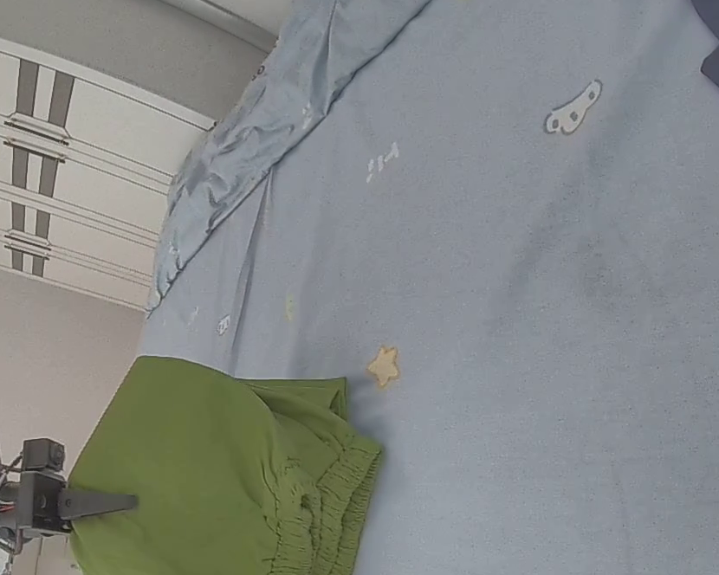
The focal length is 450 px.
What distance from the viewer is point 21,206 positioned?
5.545 ft

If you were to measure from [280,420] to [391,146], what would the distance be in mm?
314

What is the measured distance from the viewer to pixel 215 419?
0.358m

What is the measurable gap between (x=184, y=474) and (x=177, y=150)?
142.5 cm

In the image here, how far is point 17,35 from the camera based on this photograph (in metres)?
1.079

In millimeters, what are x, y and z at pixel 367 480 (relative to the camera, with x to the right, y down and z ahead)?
(9, 145, 322)

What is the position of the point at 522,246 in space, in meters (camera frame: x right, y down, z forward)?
(0.109, -0.030, 0.305)

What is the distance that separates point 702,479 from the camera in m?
0.164

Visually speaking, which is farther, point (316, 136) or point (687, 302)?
point (316, 136)

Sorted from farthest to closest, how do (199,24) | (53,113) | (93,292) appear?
(93,292), (199,24), (53,113)

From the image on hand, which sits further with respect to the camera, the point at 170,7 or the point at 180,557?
the point at 170,7

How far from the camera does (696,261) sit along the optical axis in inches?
8.19

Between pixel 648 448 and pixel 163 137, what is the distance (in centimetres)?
160.7

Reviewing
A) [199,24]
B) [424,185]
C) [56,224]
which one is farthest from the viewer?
[56,224]

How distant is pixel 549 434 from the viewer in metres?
0.235

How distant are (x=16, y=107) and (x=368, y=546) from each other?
1714mm

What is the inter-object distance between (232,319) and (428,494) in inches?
19.68

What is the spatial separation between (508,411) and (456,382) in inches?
1.94

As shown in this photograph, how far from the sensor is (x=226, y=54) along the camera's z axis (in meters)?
1.562

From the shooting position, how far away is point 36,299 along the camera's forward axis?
2.421 m

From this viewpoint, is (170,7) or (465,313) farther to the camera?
(170,7)

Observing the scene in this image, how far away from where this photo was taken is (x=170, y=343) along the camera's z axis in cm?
104.1

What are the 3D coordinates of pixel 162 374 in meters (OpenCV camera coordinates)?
(-0.179, 0.074, 0.380)
